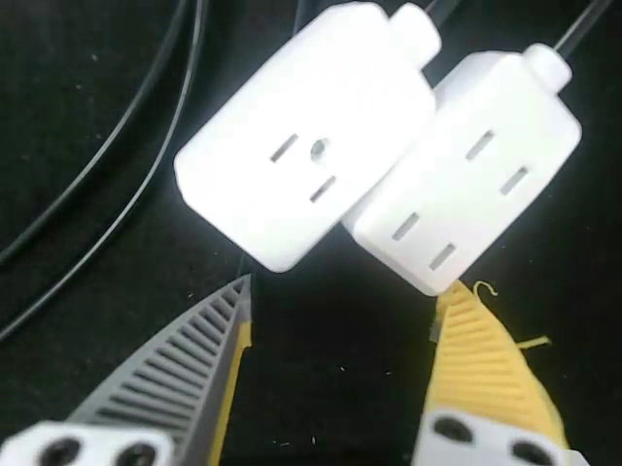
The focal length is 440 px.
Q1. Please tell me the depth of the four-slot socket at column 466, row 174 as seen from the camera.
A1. The distance from the camera to the four-slot socket at column 466, row 174 is 9.2 cm.

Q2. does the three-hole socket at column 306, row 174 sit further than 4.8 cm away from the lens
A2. yes

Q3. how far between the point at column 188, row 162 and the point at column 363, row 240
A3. The distance of the point at column 188, row 162 from the point at column 363, row 240 is about 4.0 cm.

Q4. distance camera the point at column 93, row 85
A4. The point at column 93, row 85 has a depth from the camera of 10.1 cm.

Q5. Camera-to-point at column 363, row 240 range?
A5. The distance from the camera to the point at column 363, row 240 is 9.6 cm.

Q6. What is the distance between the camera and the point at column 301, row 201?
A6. In camera coordinates, the point at column 301, row 201 has a depth of 9.0 cm.

